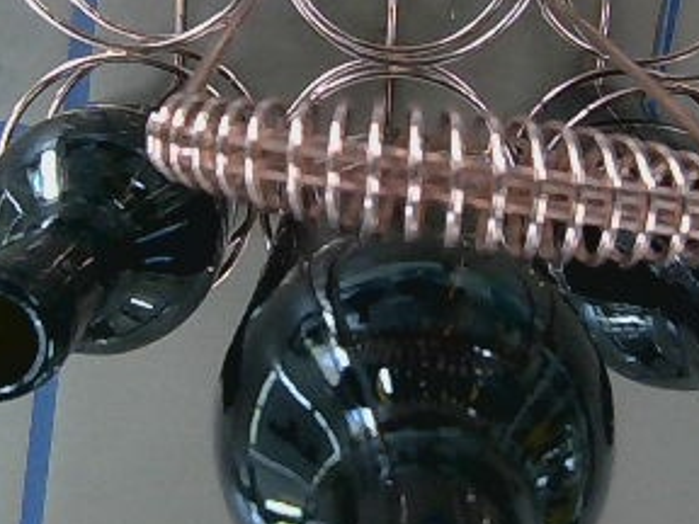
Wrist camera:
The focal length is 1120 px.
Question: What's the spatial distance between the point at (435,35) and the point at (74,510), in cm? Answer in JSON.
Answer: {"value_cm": 26.9}

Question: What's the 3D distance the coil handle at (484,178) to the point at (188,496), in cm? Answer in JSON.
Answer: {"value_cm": 39.5}

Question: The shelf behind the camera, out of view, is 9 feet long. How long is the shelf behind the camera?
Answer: The shelf behind the camera is 9 feet long.

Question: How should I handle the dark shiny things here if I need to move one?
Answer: Gently, with a firm grip, since they look like breakable glass.

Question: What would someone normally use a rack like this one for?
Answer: Holding bottles, such as wine.

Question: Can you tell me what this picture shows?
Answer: Several dark, shiny glass bottles sit among looped copper-coloured wire, with a coiled wire bar running across them, over a grey surface with blue lines.

